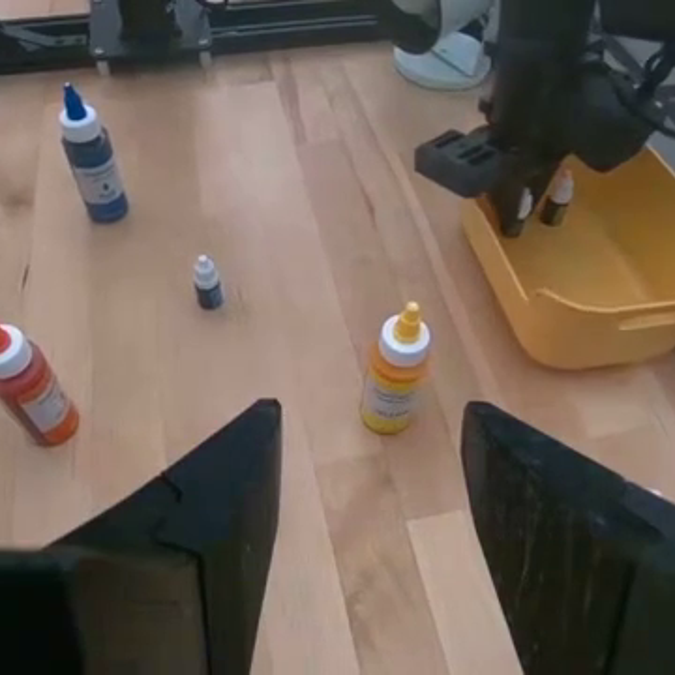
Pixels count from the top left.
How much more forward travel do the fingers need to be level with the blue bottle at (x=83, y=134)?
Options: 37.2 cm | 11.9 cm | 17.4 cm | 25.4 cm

37.2 cm

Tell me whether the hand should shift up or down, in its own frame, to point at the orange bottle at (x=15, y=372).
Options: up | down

down

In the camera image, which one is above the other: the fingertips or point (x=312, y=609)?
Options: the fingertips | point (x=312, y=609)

the fingertips

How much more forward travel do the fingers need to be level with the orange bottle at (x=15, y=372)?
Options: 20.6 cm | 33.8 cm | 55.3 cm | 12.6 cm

20.6 cm

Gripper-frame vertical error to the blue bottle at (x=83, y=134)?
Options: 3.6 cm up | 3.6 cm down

3.6 cm up

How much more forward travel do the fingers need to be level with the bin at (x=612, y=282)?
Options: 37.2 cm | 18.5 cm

37.2 cm

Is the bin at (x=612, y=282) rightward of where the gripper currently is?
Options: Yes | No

Yes

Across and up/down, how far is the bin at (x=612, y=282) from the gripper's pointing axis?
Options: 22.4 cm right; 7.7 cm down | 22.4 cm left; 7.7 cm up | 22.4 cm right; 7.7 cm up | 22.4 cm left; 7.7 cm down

22.4 cm right; 7.7 cm down

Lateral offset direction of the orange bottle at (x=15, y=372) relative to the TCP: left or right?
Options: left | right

left

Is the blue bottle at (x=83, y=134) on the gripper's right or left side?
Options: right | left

left

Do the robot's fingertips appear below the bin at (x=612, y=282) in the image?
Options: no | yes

yes

